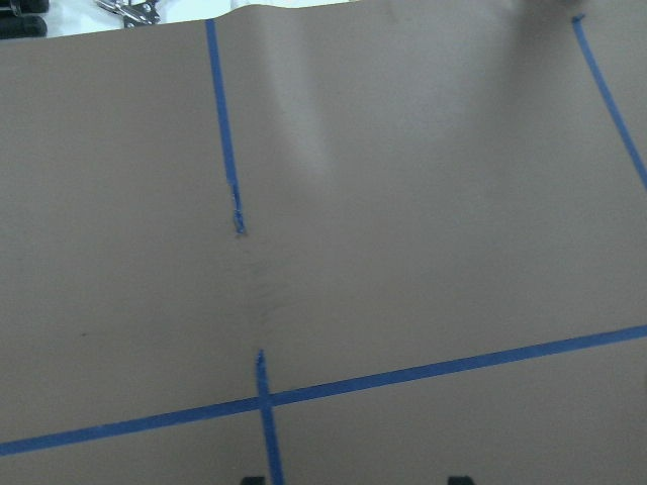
Q: Quick sanity check: pixel (289, 78) more than 42in out from the camera?
A: No
Q: Pixel (541, 284) to pixel (353, 186), how far?
A: Around 7.6in
Q: Could you estimate how far pixel (182, 33) is from the camera?
A: Around 19.9in
Q: If I'm looking through this camera, how far away is pixel (297, 214)?
A: Around 17.4in
Q: Which would the camera see as farther away: pixel (171, 409) or pixel (97, 141)?
A: Pixel (97, 141)
Q: quick q: pixel (353, 186) under 9in from the cam?
A: No
